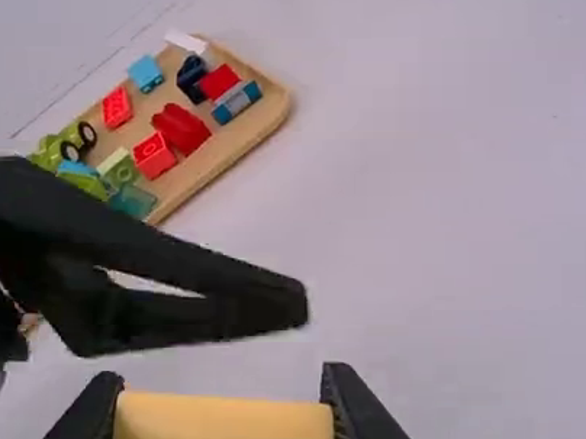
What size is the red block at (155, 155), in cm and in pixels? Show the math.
Real span ≈ 3.2 cm
Endpoints: (138, 167), (168, 147)
Apparent span = √((168 - 138)² + (167 - 147)²) = 36 px
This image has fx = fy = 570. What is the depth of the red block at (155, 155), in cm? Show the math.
Depth = focal length · real span / apparent span = 570 · 3.2 / 36 = 50.7 cm
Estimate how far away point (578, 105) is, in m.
0.34
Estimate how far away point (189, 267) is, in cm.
12.2
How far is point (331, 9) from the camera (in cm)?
56.7
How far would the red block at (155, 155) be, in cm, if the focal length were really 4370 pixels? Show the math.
Depth = focal length · real span / apparent span = 4370 · 3.2 / 36 = 388.4 cm
